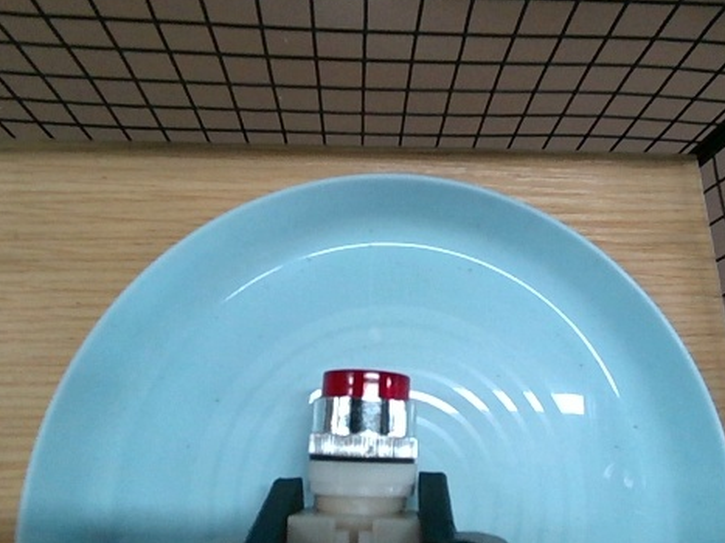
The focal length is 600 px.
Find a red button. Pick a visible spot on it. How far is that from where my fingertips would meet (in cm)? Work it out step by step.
Where the fingertips would meet: pixel (359, 511), depth ≈ 16.4 cm
Red button: pixel (346, 382), depth ≈ 15.5 cm
Ahead = object depth − fingertip depth = 15.5 − 16.4 = -0.9 cm
Right of the fingertips ≈ -0.3 cm
Down from the fingertips ≈ -3.7 cm
Distance = √(ahead² + right² + down²) = √((-0.9)² + (-0.3)² + (-3.7)²) = 3.8 cm
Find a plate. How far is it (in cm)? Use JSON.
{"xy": [570, 425], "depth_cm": 19.5}
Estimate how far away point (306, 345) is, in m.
0.19
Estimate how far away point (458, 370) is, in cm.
19.7
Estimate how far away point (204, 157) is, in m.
0.26
